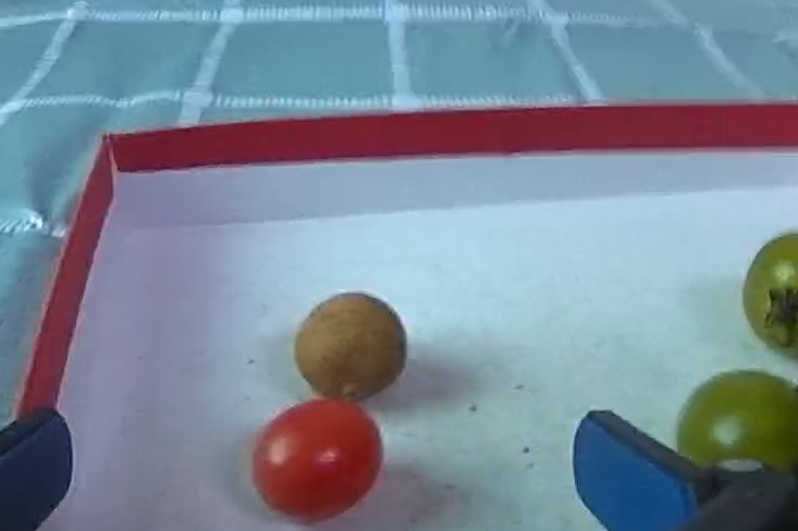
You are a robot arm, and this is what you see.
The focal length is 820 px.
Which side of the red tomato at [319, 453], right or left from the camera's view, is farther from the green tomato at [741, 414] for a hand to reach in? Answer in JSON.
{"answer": "left"}
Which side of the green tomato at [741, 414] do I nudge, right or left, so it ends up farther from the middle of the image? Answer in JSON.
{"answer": "left"}
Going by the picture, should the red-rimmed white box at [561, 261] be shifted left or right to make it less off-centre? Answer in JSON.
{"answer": "left"}
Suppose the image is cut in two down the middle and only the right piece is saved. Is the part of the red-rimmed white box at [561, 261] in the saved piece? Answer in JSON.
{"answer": "yes"}
